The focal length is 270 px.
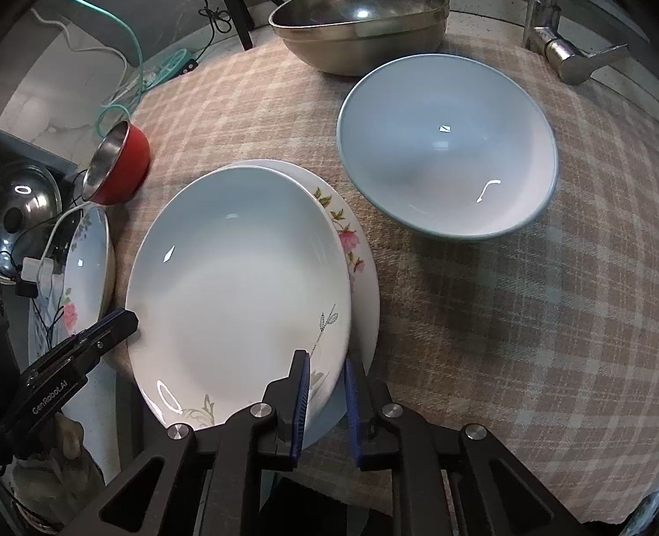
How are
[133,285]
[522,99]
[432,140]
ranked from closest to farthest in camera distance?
[522,99]
[432,140]
[133,285]

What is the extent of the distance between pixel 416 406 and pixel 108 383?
398mm

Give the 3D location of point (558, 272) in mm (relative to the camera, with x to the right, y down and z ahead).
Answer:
(145, 0, 126)

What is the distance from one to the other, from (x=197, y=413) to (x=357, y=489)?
118mm

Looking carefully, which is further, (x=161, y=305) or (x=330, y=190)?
(x=161, y=305)

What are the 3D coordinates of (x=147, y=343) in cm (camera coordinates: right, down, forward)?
(-13.5, 5.3, 16.2)

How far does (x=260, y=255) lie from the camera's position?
160 millimetres

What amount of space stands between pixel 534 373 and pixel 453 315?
0.068m

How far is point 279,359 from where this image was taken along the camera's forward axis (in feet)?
0.467

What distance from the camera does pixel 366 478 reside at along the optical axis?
138mm

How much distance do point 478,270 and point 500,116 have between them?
0.092 meters

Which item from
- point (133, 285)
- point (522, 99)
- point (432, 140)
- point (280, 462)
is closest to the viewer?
point (280, 462)

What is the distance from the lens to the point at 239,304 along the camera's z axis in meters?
0.161

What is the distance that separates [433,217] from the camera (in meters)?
0.117

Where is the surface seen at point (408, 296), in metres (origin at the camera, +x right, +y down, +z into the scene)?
(0.046, 0.016, 0.153)

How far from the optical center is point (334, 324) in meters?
0.121

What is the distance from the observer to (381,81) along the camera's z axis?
121 millimetres

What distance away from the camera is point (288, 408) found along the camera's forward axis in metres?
0.075

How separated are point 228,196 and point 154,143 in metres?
0.226

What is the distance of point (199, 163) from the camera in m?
0.225

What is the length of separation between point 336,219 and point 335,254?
1.29 inches

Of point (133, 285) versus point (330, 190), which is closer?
point (330, 190)

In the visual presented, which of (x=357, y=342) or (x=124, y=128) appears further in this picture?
(x=124, y=128)
